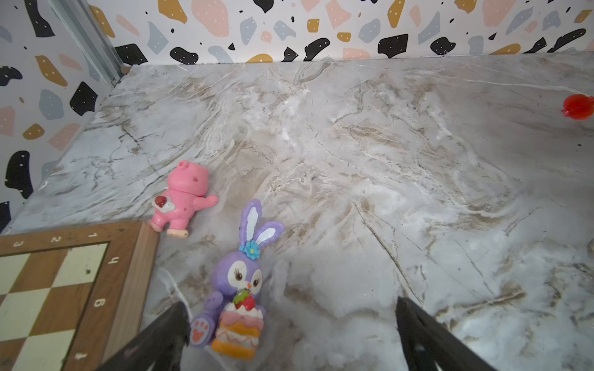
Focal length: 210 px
1. Relative to the pink bear toy at (180, 201), does the gripper go away from or toward it when sliding slightly right in the camera's view?
Away from
2. A time-of-flight sensor at the camera times light round trips. Which gives the shorter round trip: the purple rabbit toy at (227, 327) or the pink bear toy at (180, 201)?
The purple rabbit toy
3. Suppose the lens faces south horizontally: is the pink bear toy at (180, 201) more to the west or east of the image centre?
East
4. Compared with the pink bear toy at (180, 201), does the purple rabbit toy at (227, 327) need the focus ring turned more toward minimum focus?
Yes
5. Is the part of the chessboard at (75, 275) lost if only the left half of the frame is kept?
No
